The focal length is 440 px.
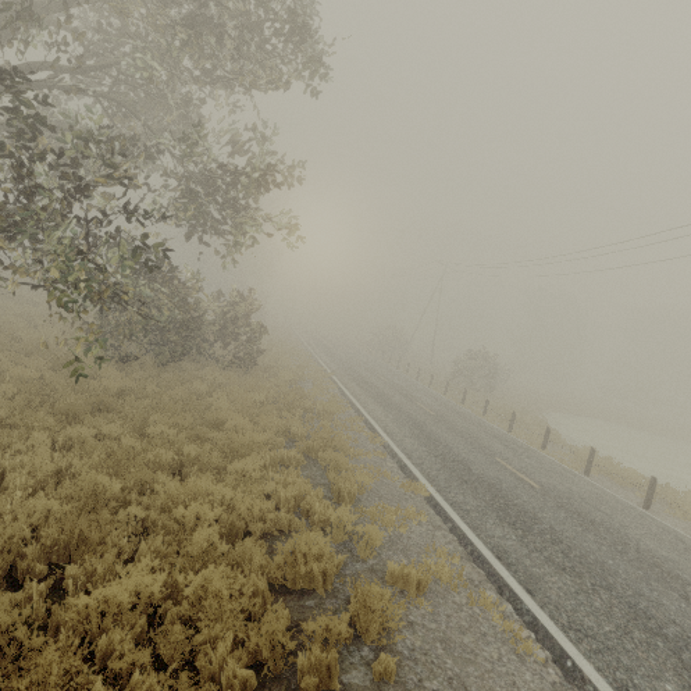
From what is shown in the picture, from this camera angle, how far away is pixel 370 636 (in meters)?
5.11

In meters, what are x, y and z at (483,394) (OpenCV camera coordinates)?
(10.10, 3.55, 32.91)

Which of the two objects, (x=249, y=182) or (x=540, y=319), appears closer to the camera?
(x=249, y=182)

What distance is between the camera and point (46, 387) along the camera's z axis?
1008 cm

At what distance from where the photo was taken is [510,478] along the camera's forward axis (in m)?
12.4

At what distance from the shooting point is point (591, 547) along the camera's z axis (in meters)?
9.04

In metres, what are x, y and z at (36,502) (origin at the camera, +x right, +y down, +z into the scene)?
(-4.03, 2.05, 5.85)

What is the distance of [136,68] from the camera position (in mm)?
11797

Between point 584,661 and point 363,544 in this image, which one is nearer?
point 584,661

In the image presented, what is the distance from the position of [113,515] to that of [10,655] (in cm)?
289

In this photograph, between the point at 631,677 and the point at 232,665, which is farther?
the point at 631,677

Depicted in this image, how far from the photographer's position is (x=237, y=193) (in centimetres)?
1182

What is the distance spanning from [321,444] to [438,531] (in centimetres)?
358

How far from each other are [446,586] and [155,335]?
1278cm

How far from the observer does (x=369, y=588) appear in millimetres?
5172

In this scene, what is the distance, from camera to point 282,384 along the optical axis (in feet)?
53.3

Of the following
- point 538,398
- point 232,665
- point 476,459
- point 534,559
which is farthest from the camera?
point 538,398

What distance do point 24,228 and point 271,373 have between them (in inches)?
527

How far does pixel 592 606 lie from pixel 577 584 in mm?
571

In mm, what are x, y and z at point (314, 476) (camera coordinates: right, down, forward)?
(-672, 2851, 9822)

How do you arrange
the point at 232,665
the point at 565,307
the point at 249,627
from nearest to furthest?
1. the point at 232,665
2. the point at 249,627
3. the point at 565,307
